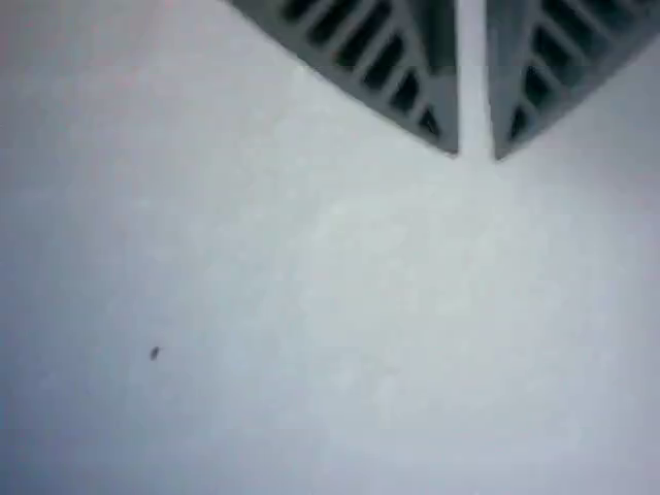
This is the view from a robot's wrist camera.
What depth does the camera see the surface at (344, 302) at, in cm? ~16.9cm
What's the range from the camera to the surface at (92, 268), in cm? ~16.5cm
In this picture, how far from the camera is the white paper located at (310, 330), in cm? ~16.4cm
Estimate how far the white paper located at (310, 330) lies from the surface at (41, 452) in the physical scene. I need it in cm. ~9.3cm
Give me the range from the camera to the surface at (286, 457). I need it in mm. ~151mm
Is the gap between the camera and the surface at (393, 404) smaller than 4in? nope
